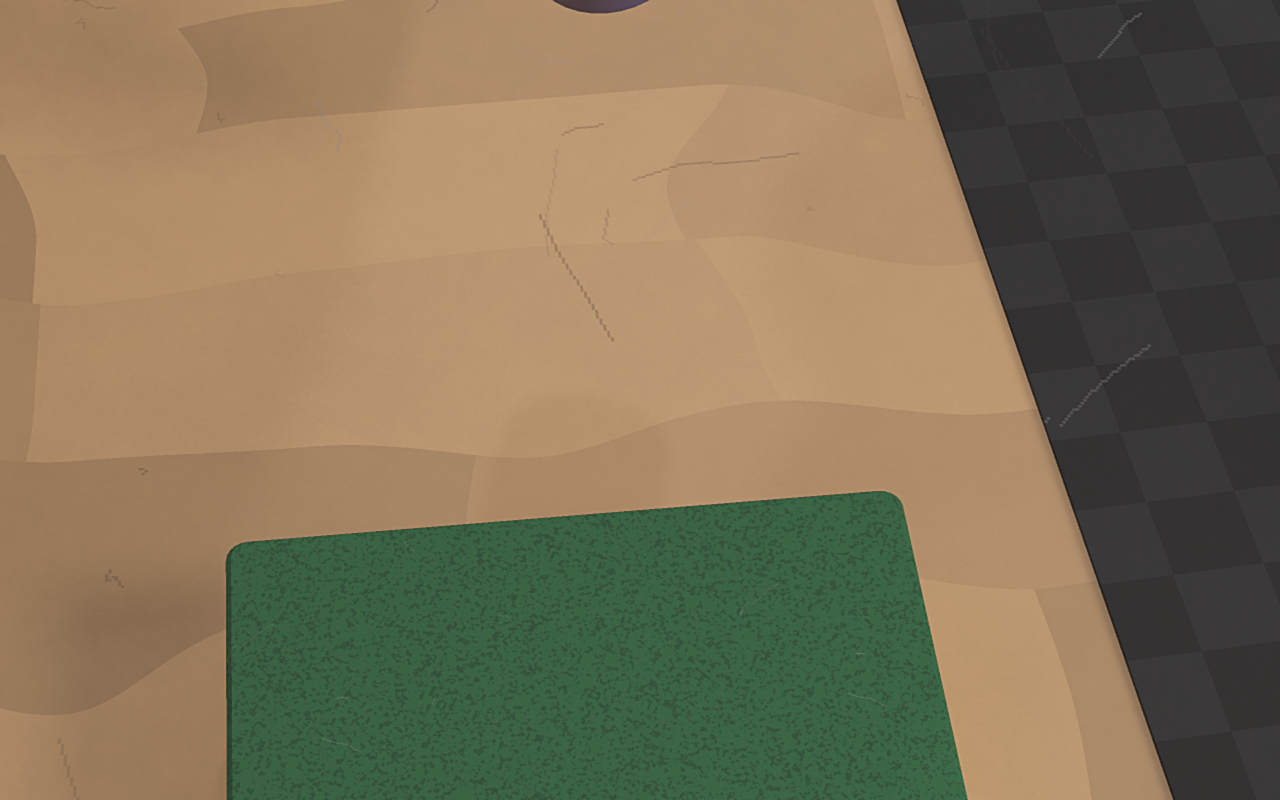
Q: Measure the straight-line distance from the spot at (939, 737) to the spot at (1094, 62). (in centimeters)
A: As the crow flies, the spot at (939, 737) to the spot at (1094, 62) is 20.1 cm.
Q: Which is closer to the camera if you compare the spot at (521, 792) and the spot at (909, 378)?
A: Depth-wise, of the spot at (521, 792) and the spot at (909, 378), the nearer is the spot at (521, 792).
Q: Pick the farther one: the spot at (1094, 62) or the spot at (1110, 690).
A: From the camera's viewpoint, the farther of the spot at (1094, 62) and the spot at (1110, 690) is the spot at (1094, 62).
